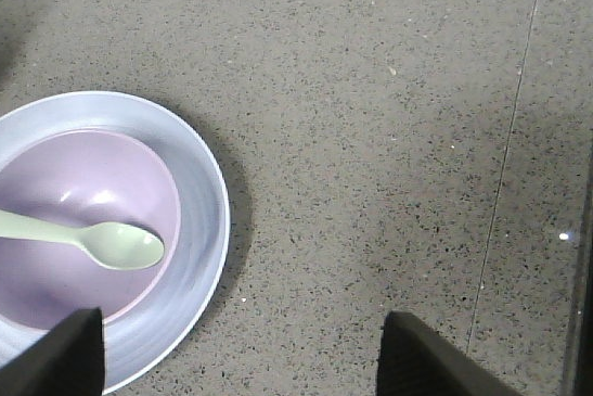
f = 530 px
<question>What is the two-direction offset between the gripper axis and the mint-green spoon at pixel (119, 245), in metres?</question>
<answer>Move the gripper 0.084 metres left and 0.078 metres down.</answer>
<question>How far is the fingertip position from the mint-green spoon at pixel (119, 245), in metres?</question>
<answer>0.256 metres, roughly.</answer>
